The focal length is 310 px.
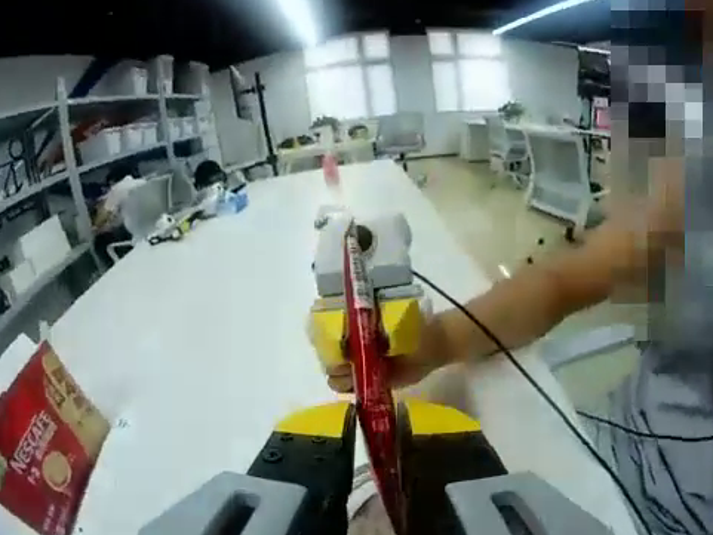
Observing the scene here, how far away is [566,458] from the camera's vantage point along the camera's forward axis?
21.5 cm

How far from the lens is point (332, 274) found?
231 mm

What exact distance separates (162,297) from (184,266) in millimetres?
171

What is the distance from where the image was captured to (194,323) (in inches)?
21.41

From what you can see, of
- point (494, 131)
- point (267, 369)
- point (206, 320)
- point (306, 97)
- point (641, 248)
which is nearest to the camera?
point (641, 248)

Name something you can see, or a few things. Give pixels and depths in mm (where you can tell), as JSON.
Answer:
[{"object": "long white table", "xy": [205, 329], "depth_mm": 524}, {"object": "red Nescafe bag", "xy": [36, 440]}, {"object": "thin red coffee stick pouch", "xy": [368, 374], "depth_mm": 117}]

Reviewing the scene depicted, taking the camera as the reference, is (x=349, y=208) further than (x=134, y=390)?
Yes

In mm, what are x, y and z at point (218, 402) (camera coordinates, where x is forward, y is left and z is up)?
(370, 192, -184)

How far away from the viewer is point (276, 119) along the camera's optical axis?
14.705ft

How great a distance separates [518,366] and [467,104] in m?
4.950

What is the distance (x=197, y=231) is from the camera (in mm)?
1080

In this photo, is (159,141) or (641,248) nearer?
(641,248)

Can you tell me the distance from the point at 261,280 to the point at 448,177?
378.3cm

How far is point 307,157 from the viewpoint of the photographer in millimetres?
3299

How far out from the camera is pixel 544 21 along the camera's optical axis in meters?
2.918

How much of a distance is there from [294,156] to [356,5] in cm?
228.6

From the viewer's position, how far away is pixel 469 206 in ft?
9.488

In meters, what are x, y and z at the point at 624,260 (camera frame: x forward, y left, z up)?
(0.263, -0.310, 0.006)
